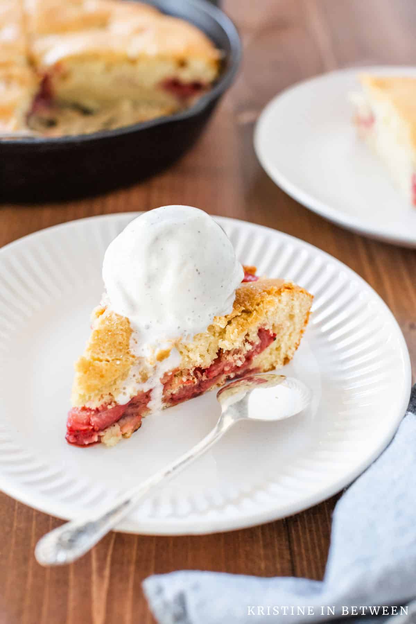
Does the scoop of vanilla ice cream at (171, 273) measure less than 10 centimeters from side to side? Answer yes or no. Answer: Yes.
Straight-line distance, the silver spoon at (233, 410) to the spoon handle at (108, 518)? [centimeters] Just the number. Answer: 9.1
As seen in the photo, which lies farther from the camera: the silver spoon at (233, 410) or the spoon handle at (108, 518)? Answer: silver spoon
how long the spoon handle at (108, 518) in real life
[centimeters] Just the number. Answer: 9.2
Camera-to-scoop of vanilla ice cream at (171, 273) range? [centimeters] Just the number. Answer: 44.8
